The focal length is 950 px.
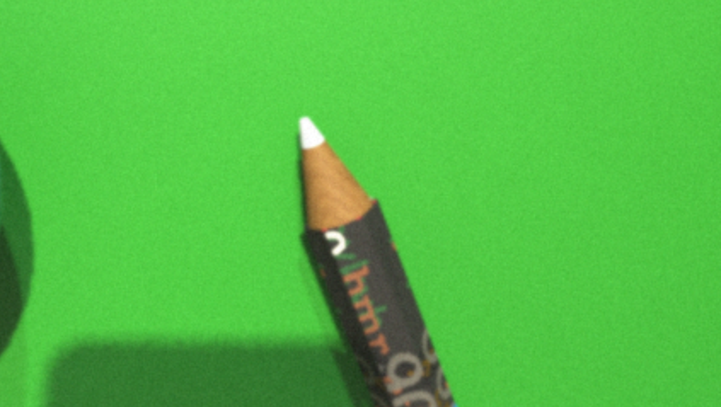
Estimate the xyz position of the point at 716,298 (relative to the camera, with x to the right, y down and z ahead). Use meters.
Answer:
(0.050, 0.013, 0.143)

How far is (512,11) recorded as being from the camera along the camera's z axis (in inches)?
5.00

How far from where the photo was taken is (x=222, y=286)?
0.133 m

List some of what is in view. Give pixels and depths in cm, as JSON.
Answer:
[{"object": "pencil", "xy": [394, 349], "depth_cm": 12.8}]

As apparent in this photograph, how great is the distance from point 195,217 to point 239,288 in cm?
1.2

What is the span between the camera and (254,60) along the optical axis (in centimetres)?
12.4

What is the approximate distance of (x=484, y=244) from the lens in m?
0.136

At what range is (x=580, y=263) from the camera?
139 mm

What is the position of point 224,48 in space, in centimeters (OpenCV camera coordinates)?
(-1.8, -2.0, 12.3)

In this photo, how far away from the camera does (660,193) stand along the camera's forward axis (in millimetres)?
138

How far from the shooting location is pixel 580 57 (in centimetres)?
13.0

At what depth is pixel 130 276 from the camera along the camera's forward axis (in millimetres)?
131
